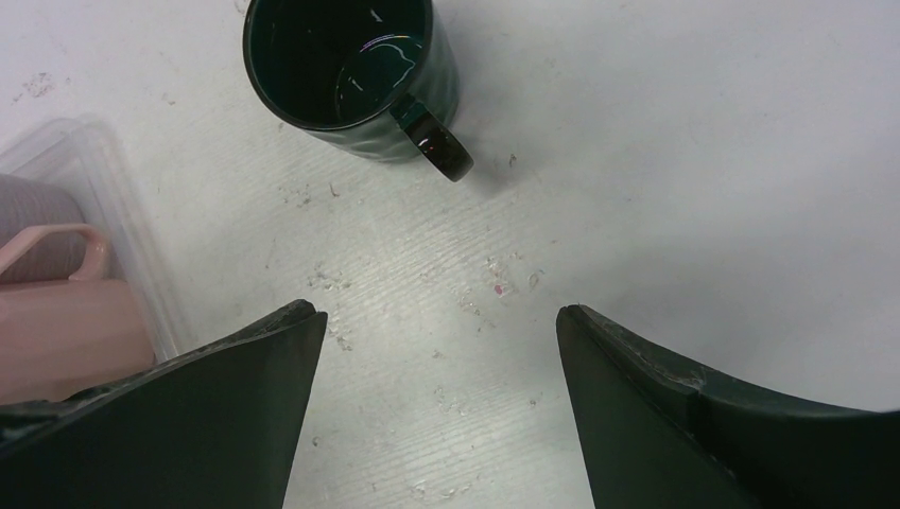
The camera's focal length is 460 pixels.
Question: How far to the left or right of where the gripper is pointing is the dark green ceramic mug @ (348, 58)?
Answer: left by 5.5 cm

Question: gripper pushed 30 cm where it points... still short of the dark green ceramic mug @ (348, 58)? Write 1 for yes and 0 for no.
Answer: 0

Question: my fingertips and the pink mug @ (76, 345), less than 20 cm apart? Write 1 for yes and 0 for no.
Answer: 0

